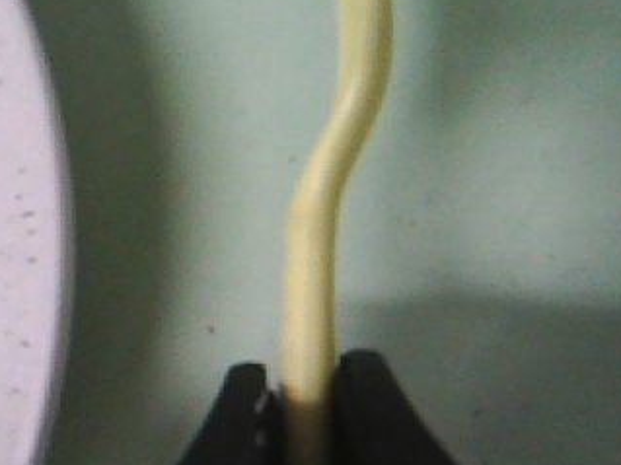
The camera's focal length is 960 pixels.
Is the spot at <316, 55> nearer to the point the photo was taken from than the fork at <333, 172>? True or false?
false
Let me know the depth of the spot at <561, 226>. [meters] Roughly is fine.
That's 0.14 m.
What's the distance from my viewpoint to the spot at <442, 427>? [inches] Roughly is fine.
Its depth is about 6 in.
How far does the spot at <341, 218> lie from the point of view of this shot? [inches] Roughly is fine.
The spot at <341, 218> sits about 6 in away.
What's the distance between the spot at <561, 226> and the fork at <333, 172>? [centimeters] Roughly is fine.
It comes to 4 cm.
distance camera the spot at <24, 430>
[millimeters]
Somewhere near 143 mm.
